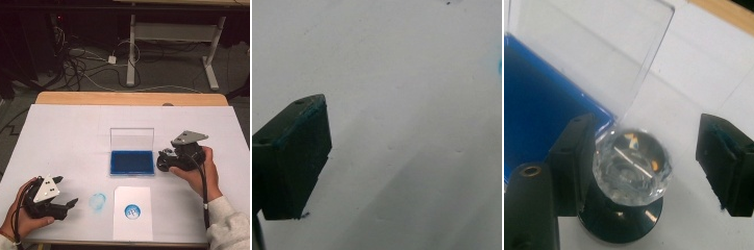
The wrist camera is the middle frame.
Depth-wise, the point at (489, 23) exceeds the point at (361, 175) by 27 millimeters.
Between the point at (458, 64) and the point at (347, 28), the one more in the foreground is the point at (458, 64).
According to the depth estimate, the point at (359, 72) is 167 millimeters from the camera.
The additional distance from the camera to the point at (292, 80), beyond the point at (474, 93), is 43 millimeters.
